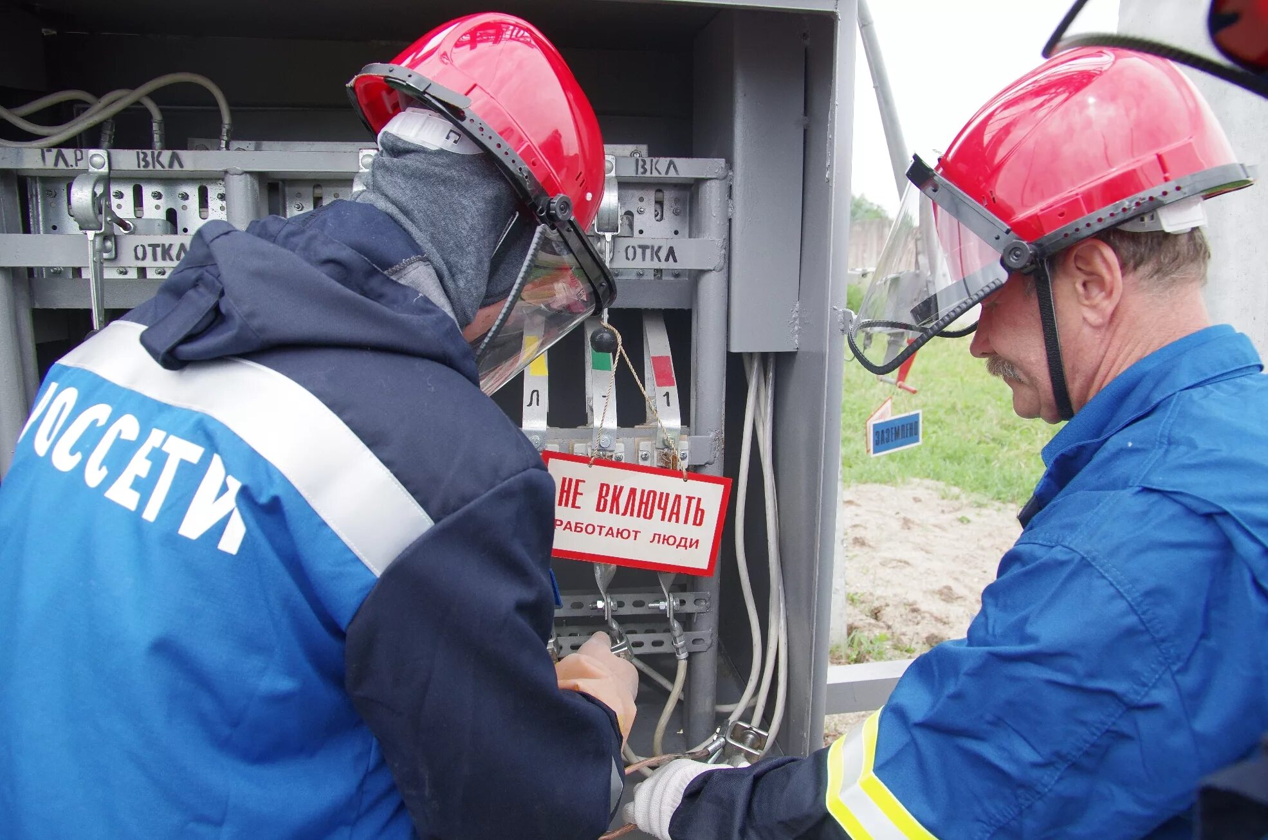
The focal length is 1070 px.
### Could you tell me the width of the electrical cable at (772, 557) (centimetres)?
1.4 centimetres

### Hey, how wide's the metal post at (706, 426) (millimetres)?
36 millimetres

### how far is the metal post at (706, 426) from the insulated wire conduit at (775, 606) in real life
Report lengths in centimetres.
26.0 centimetres

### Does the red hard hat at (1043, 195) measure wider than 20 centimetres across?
Yep

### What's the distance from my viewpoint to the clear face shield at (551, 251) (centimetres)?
100.9 centimetres

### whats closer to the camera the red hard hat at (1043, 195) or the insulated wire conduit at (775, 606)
The red hard hat

